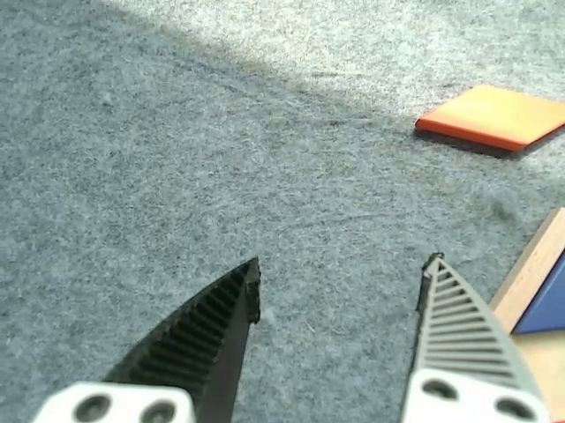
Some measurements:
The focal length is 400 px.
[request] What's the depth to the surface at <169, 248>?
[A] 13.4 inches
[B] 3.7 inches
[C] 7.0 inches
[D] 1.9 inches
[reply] C
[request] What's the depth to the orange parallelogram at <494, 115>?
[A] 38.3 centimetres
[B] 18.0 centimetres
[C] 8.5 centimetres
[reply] B
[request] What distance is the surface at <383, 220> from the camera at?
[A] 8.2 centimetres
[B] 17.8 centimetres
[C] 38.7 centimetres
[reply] B
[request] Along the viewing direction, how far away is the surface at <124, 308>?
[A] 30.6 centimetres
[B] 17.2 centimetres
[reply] B
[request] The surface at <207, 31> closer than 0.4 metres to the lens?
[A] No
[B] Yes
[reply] B
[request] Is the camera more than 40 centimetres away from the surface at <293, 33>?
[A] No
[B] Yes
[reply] A
